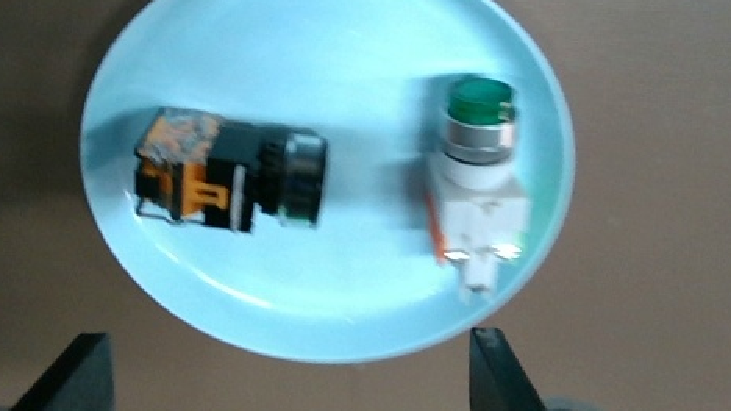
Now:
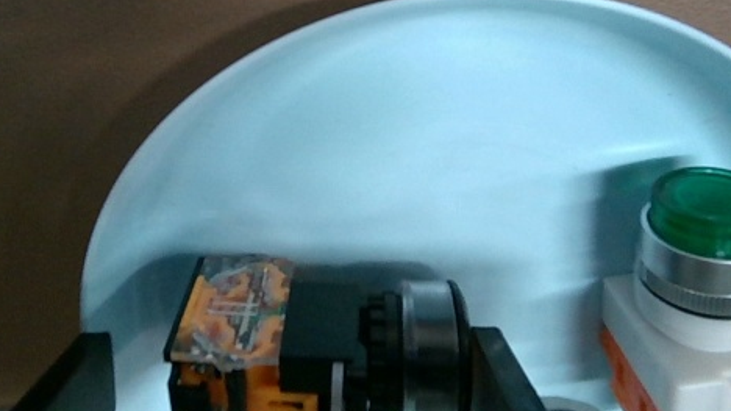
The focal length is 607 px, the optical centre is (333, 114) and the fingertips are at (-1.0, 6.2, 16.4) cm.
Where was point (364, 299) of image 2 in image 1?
[265, 140]
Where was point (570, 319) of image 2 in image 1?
[403, 178]
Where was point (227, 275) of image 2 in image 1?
[179, 119]
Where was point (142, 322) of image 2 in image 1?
[120, 151]
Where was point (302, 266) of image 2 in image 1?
[230, 120]
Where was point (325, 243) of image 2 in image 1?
[247, 110]
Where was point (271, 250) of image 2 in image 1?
[210, 109]
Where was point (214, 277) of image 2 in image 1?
[171, 119]
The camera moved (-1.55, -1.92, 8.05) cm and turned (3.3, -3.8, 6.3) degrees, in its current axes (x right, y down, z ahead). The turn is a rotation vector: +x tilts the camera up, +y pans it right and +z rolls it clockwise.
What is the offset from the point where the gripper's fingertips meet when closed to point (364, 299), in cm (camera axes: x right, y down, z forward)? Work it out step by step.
Match in image 1: (265, 140)
Lens distortion: small
With the camera's turn undone = (265, 140) rotated by (-3.3, 3.8, -6.3) degrees = (310, 180)
Disparity in y = 180 − 299 = -119 px
Pixels from centre = 180 − 114 = 66 px
Depth = (focal length × move down − pixels from centre × move ahead) / disparity = (607 × (-1.92) − 66 × 8.05) / (-119) = (-1165.44 − 531.3) / (-119) = -1696.74 / (-119) = 14.3 cm
Right of the camera = (x − centre x) × depth / focal length = (364 − 333) × 14.3 / 607 = 0.7 cm
Down from the camera = (y − centre y) × depth / focal length = (299 − 114) × 14.3 / 607 = 4.4 cm
From the fingertips = (right, down, depth) − fingertips = (0.7, 4.4, 14.3) − (-1.0, 6.2, 16.4) = (1.7, -1.8, -2.1) cm
Between the fingers? no
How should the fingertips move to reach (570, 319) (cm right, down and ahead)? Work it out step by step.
Match in image 1: (403, 178)
Lens distortion: small
With the camera's turn undone = (403, 178) rotated by (-3.3, 3.8, -6.3) degrees = (453, 204)
Disparity in x = 453 − 570 = -117 px
Pixels from centre = 453 − 333 = 120 px
Depth = (focal length × move right − pixels from centre × move ahead) / disparity = (607 × (-1.55) − 120 × 8.05) / (-117) = (-940.85 − 966) / (-117) = -1906.85 / (-117) = 16.3 cm
Right of the camera = (x − centre x) × depth / focal length = (570 − 333) × 16.3 / 607 = 6.4 cm
Down from the camera = (y − centre y) × depth / focal length = (319 − 114) × 16.3 / 607 = 5.5 cm
From the fingertips = (right, down, depth) − fingertips = (6.4, 5.5, 16.3) − (-1.0, 6.2, 16.4) = (7.4, -0.7, -0.1) cm
Between the fingers? no
